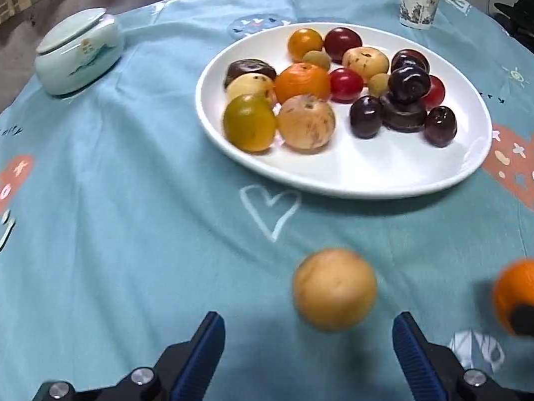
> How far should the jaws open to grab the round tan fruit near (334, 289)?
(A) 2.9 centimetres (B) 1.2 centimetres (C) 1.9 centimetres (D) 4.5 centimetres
D
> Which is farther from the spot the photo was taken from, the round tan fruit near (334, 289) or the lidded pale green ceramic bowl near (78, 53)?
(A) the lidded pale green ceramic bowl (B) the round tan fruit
A
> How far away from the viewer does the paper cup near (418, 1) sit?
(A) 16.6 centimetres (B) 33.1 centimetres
B
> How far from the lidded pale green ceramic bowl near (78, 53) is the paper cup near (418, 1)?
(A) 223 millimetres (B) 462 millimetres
B
